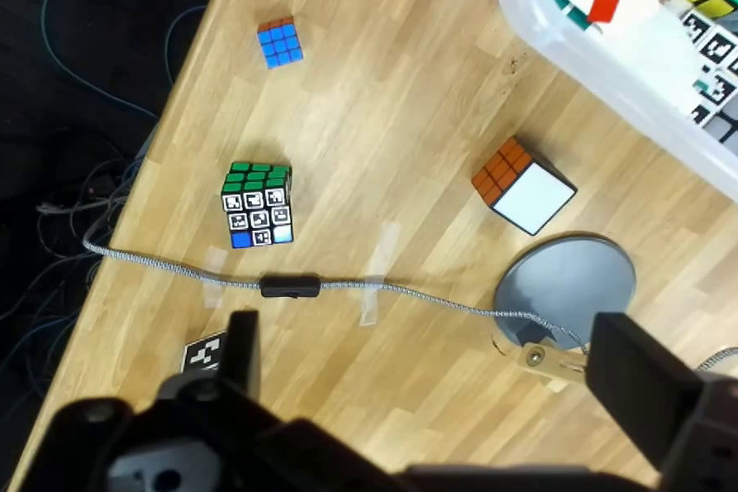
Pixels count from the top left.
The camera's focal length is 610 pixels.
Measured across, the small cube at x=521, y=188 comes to 3.0 in.
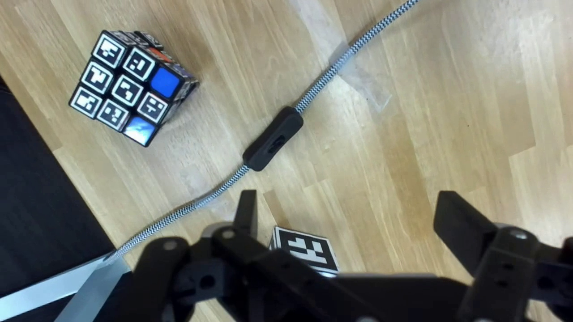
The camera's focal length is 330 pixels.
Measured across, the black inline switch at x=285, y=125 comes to 0.7 in.
